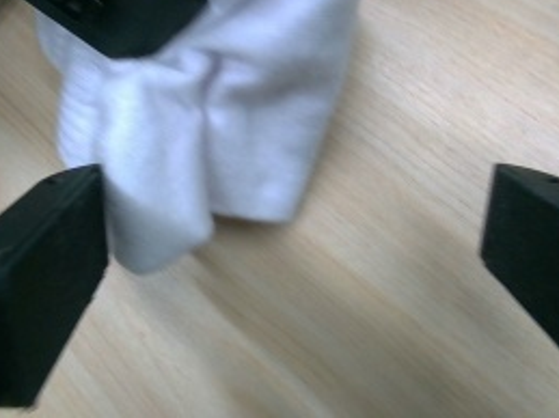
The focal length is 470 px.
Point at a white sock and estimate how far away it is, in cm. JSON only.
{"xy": [199, 119], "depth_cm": 10.8}
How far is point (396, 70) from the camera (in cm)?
13.1
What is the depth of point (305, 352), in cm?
11.6
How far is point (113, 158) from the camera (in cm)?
10.0
